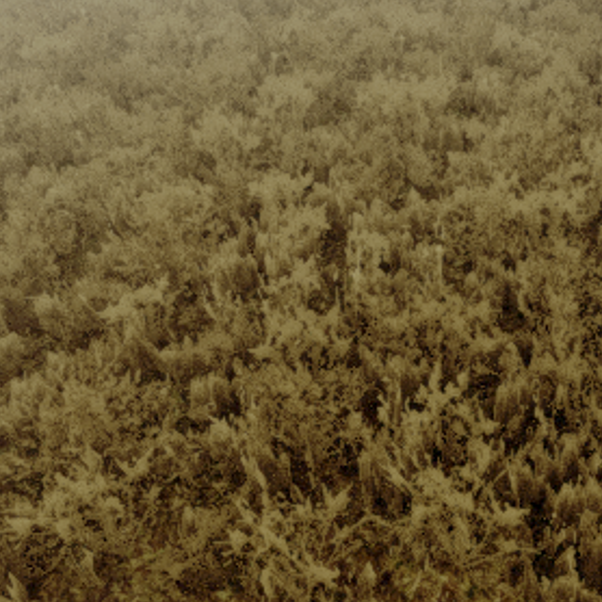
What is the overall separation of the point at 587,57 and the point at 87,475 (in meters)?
5.98

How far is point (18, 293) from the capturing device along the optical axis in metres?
5.14

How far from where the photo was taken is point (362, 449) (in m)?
3.73

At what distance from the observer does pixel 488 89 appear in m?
6.56

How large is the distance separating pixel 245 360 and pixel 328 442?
97 centimetres

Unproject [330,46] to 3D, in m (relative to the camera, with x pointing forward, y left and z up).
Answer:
(7.21, -0.31, 2.77)

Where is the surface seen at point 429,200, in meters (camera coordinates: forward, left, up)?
(5.76, -1.10, 0.86)

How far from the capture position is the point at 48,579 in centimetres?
398

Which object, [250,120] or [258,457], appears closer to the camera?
[258,457]

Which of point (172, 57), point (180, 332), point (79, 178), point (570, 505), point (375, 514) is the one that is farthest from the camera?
point (172, 57)

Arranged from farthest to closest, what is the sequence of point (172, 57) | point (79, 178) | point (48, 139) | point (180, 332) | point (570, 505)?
point (172, 57) > point (48, 139) > point (79, 178) > point (180, 332) > point (570, 505)

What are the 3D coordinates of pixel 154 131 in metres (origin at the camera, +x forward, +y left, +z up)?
(6.63, 1.35, 1.63)

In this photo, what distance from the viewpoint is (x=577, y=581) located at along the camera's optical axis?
3123 millimetres

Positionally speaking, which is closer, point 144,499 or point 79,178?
point 144,499

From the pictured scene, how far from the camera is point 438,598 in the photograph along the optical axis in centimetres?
349

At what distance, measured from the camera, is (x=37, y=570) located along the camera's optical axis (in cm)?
390

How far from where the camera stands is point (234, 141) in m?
6.07

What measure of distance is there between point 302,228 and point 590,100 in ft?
11.0

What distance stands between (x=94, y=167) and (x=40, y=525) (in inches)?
124

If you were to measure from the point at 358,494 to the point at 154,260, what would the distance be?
2.22 m

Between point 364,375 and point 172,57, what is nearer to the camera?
point 364,375

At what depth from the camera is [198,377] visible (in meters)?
4.36

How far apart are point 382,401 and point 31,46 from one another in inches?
283
